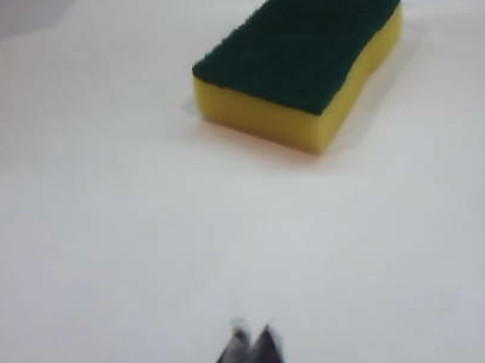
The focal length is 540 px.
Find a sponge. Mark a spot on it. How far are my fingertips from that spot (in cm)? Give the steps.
Where the fingertips would meet: at (256, 336), depth ~ 9.6 cm
Sponge: at (283, 80), depth ~ 24.8 cm
Forward = object depth - fingertip depth = 24.8 - 9.6 = 15.2 cm
Right of the fingertips ~ -0.2 cm
Down from the fingertips ~ -5.8 cm
Straight-line distance = sqrt(forward**2 + right**2 + down**2) = sqrt(15.2**2 + (-0.2)**2 + (-5.8)**2) = 16.3 cm
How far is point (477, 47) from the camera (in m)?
0.30
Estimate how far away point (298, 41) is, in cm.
27.0
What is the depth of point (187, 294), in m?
0.20
